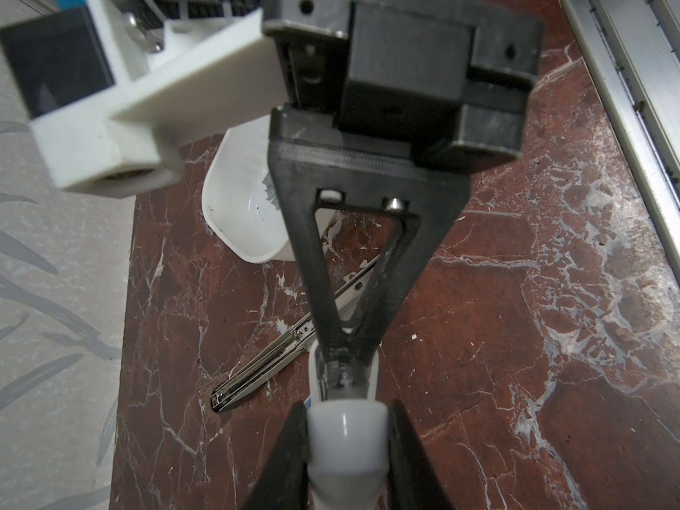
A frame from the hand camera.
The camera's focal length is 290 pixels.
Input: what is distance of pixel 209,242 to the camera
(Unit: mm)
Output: 442 millimetres
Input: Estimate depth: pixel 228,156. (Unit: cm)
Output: 36.0 centimetres
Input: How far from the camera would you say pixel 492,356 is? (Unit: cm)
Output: 22.3 centimetres
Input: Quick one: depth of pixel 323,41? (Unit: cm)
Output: 6.1 centimetres
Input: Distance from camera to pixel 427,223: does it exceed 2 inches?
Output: yes
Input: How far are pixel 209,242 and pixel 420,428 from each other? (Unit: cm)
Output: 36.7 centimetres
